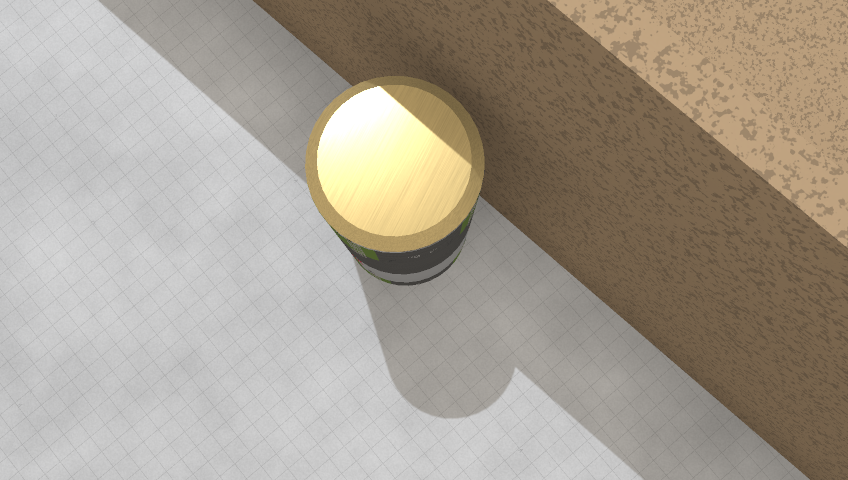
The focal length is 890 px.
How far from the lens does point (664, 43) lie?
0.17 meters

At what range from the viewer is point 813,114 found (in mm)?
394

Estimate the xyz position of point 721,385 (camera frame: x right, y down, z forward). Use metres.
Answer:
(0.117, 0.057, 0.351)

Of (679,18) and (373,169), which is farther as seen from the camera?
(679,18)

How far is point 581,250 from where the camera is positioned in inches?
13.18

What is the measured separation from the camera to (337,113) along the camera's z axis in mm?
260

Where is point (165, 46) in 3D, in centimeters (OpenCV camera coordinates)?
(-11.7, -8.8, 40.3)

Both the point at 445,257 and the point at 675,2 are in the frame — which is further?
the point at 675,2

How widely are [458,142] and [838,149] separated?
0.714 ft

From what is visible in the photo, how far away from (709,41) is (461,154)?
0.633 feet

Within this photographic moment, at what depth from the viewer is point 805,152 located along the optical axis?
0.17 m

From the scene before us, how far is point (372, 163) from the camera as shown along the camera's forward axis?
0.26 metres

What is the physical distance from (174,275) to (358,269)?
81 millimetres

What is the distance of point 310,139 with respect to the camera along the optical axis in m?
0.26

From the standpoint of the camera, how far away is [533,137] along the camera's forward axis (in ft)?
0.85

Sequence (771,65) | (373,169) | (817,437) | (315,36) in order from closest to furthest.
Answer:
(373,169) < (817,437) < (315,36) < (771,65)

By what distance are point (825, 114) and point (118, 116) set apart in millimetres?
314
